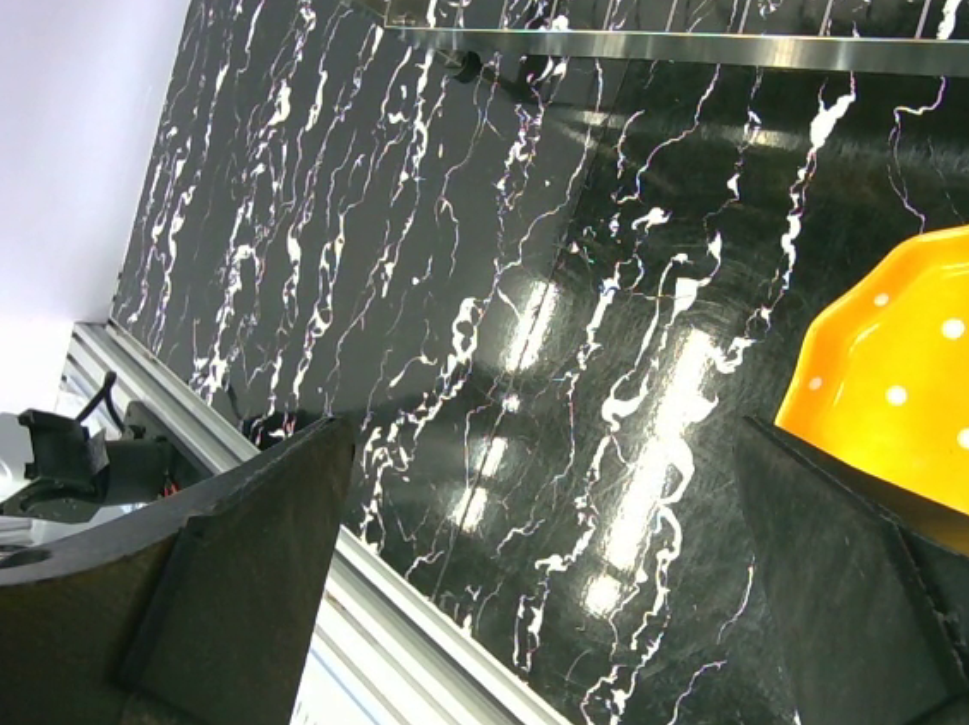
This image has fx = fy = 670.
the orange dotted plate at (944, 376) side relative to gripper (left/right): right
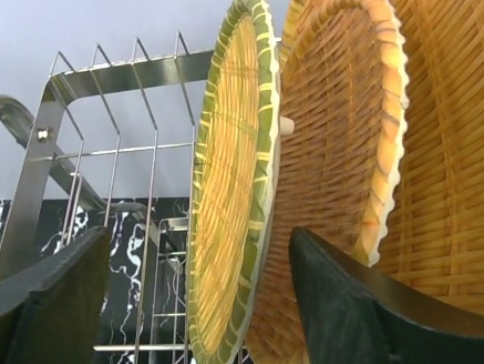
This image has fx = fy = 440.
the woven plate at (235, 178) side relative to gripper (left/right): right
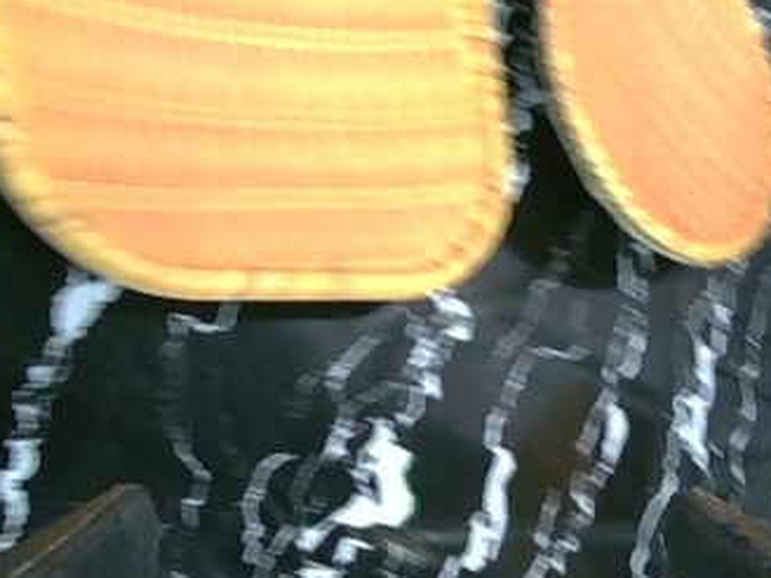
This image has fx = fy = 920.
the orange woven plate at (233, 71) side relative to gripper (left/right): left
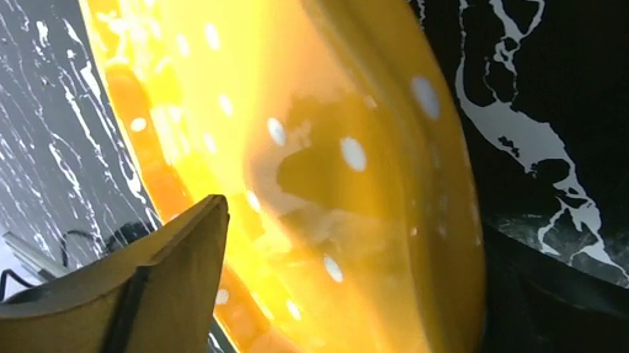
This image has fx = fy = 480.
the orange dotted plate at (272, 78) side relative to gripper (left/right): left
